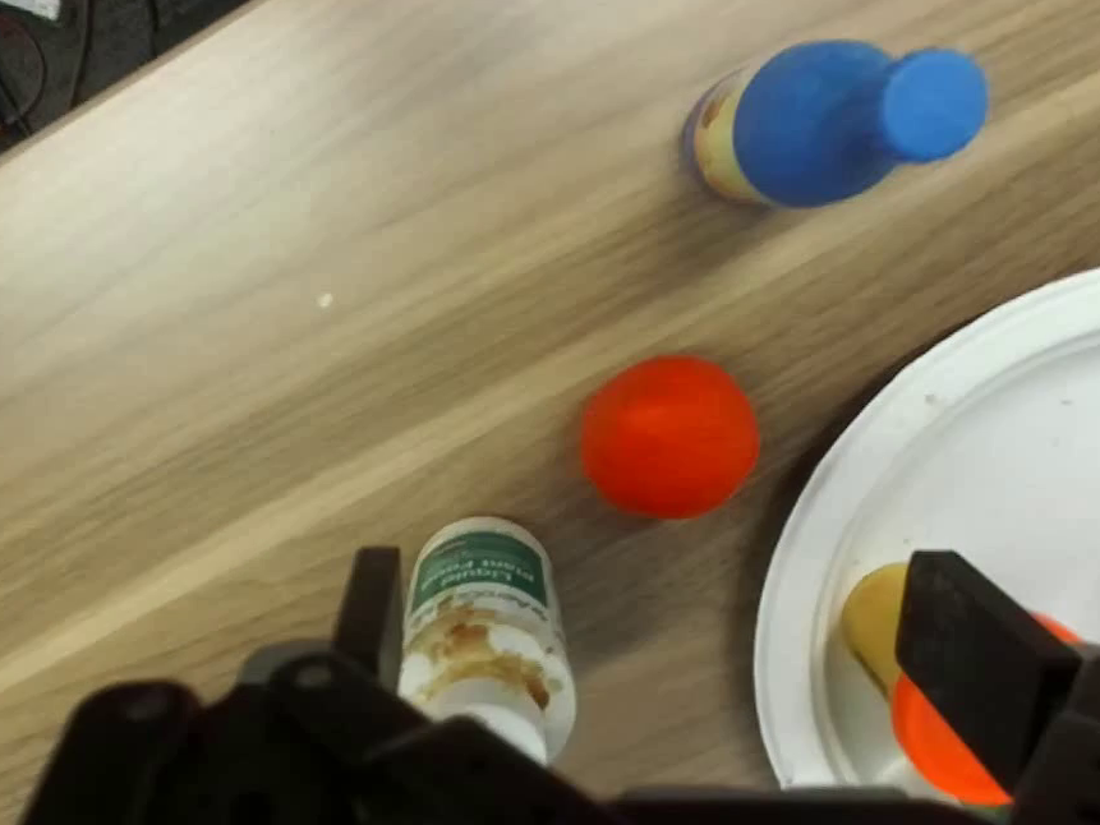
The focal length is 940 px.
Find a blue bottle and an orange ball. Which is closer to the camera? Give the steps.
Blue bottle: pixel (814, 120), depth ≈ 17.0 cm
Orange ball: pixel (671, 436), depth ≈ 22.4 cm
Compare the depths: 17.0 < 22.4
Closer: blue bottle
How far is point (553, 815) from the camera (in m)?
0.084
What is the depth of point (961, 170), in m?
0.251
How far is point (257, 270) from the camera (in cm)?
25.8
